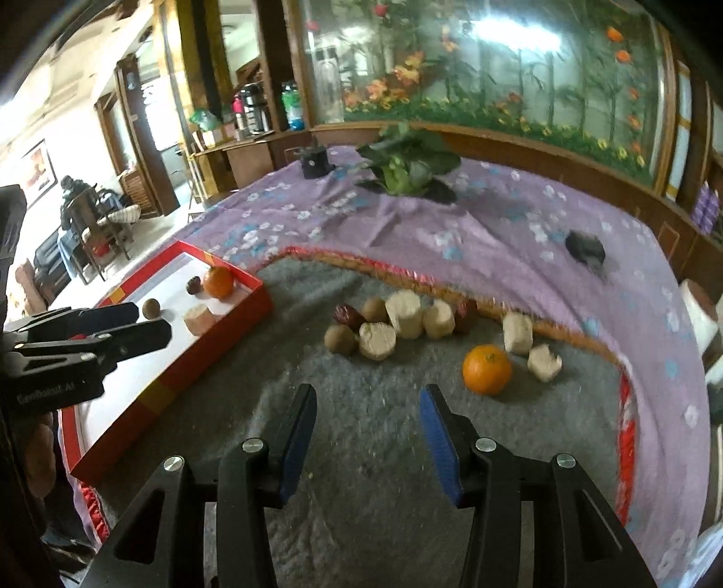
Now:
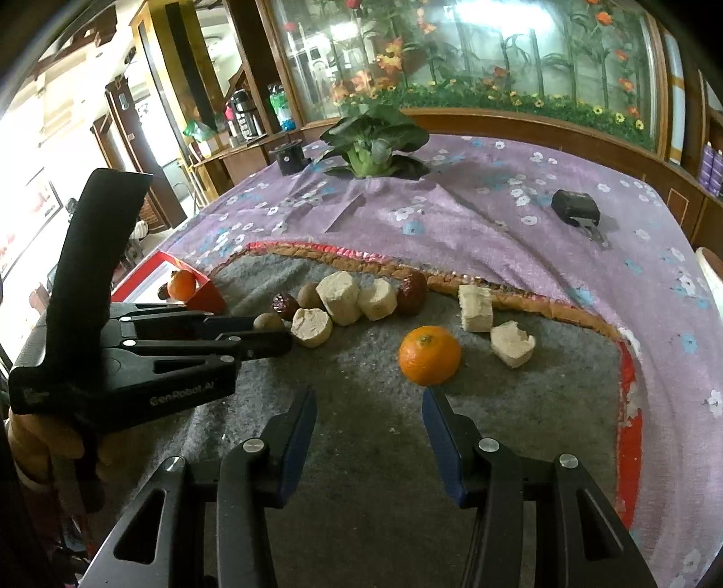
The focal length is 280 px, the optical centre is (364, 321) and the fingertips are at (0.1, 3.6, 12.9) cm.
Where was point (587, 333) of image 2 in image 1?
[596, 357]
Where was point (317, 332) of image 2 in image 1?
[389, 346]
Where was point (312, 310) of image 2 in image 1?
[377, 324]
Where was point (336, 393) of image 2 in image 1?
[409, 399]
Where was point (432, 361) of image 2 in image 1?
[496, 375]
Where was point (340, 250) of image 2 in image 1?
[391, 268]
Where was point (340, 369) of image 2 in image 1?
[408, 379]
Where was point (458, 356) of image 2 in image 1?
[510, 372]
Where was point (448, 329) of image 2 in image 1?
[498, 348]
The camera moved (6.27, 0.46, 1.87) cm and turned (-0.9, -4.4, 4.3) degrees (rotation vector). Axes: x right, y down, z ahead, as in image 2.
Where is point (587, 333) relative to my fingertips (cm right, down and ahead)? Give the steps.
Match in image 1: (596, 357)
Lens distortion: too large to triangulate
Estimated depth ≈ 13.3 cm
Right of the camera ≈ 13.9 cm
Down from the camera ≈ 0.7 cm
From the fingertips = (right, down, depth) - fingertips = (13.9, 0.7, 13.3) - (0.1, 3.6, 12.9) = (13.8, -2.9, 0.4) cm
Between the fingers? no
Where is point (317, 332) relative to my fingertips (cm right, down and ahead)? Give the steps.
Match in image 1: (389, 346)
Lens distortion: small
With the camera's turn undone = (389, 346) rotated by (0.9, 4.4, -4.3) degrees = (412, 339)
Parallax in x = 412 - 317 = 95 px
Pixels from centre = 412 - 364 = 48 px
Depth = (focal length * move right - pixels from centre * move ahead) / parallax = (280 * 6.27 - 48 * 1.87) / 95 = (1755.6 - 89.76) / 95 = 1665.84 / 95 = 17.5 cm
Right of the camera = (x - centre x) * depth / focal length = (317 - 364) * 17.5 / 280 = -2.9 cm
Down from the camera = (y - centre y) * depth / focal length = (332 - 321) * 17.5 / 280 = 0.7 cm
From the fingertips = (right, down, depth) - fingertips = (-2.9, 0.7, 17.5) - (0.1, 3.6, 12.9) = (-3.0, -2.9, 4.6) cm
Between the fingers? no
